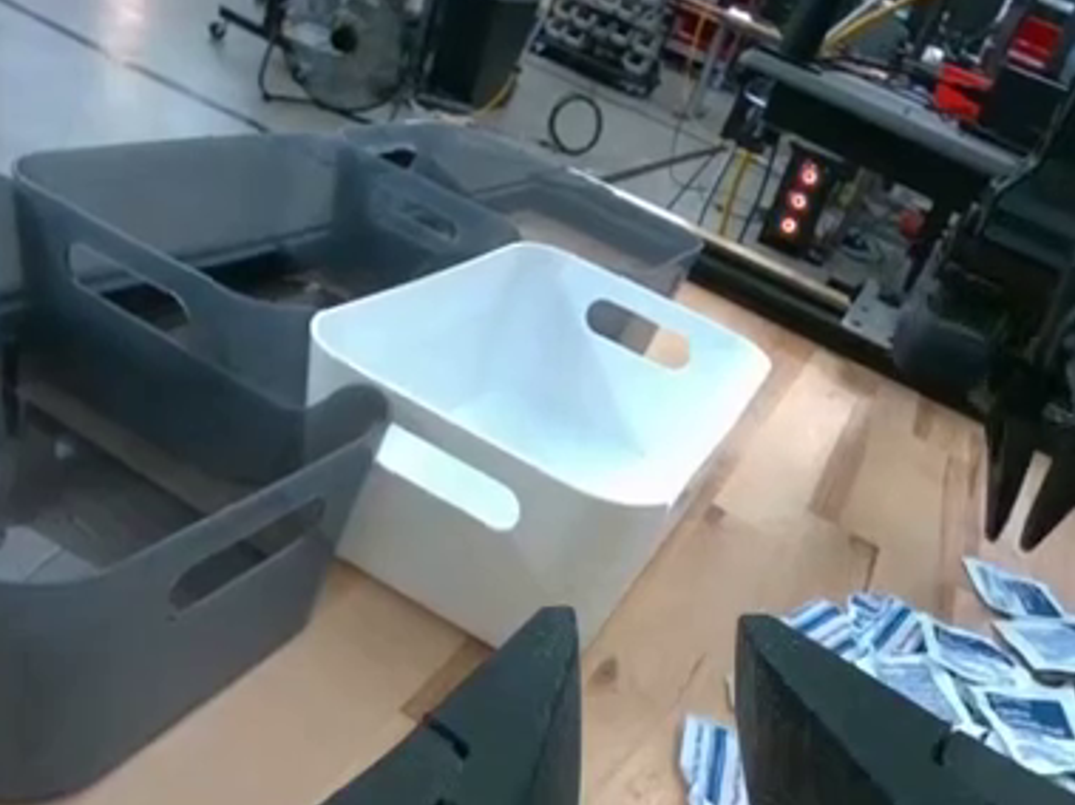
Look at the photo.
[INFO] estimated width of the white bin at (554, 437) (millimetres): 139
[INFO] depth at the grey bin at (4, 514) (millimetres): 340
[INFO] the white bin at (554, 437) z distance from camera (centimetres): 48
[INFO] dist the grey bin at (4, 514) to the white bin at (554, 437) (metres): 0.25
